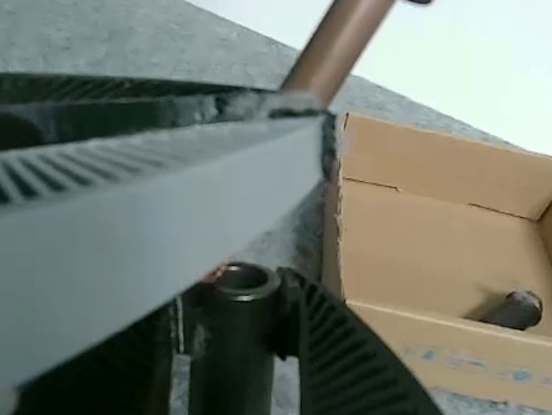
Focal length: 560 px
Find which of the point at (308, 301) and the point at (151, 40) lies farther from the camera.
The point at (151, 40)
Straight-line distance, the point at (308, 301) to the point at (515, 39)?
Approx. 0.382m
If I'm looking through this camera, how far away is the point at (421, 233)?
Approx. 0.357m
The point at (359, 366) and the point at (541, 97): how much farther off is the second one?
Approx. 0.339m
